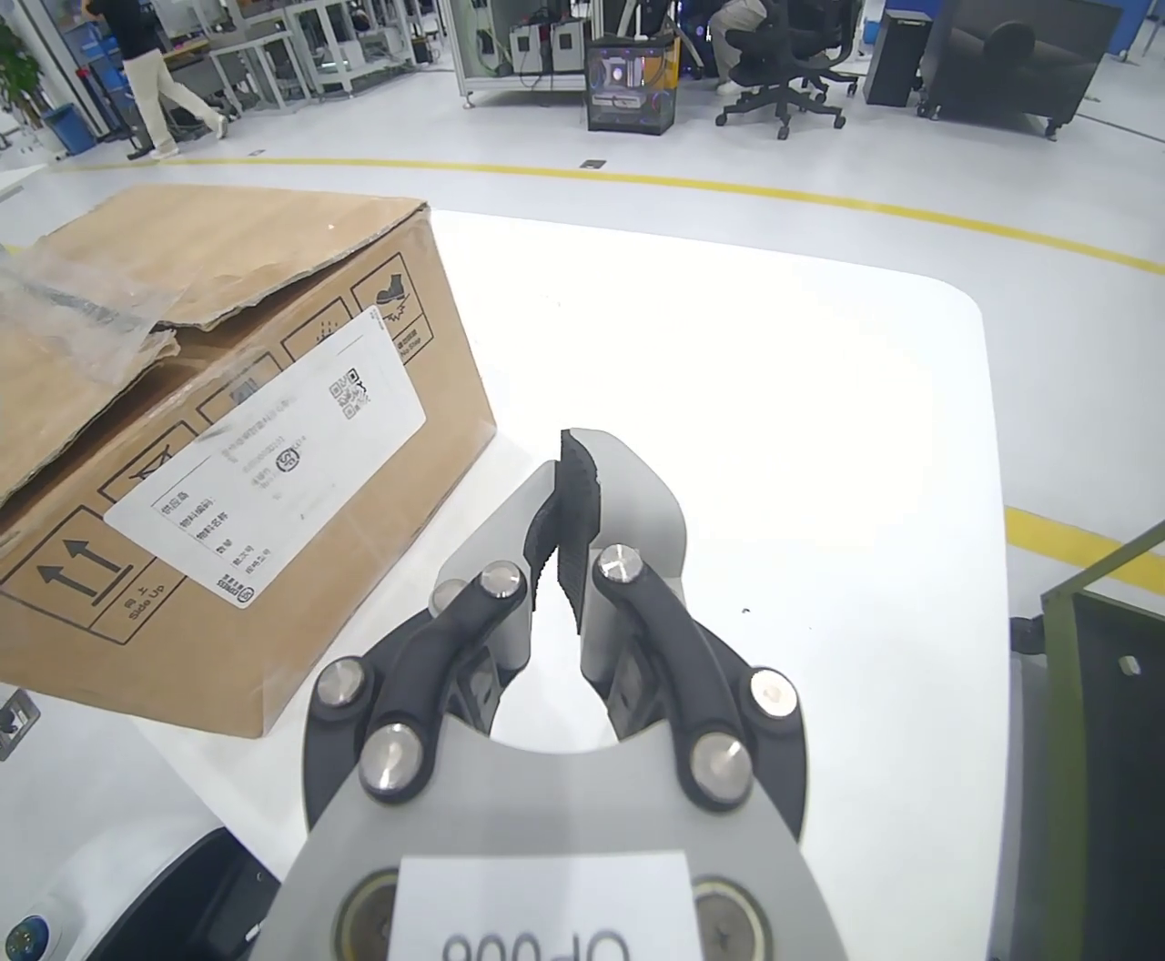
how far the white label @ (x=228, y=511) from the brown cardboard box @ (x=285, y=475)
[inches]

Best guess: 1 in.

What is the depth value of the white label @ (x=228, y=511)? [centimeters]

About 17 cm from the camera.

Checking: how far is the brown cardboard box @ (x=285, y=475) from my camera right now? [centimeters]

It's about 19 cm away.

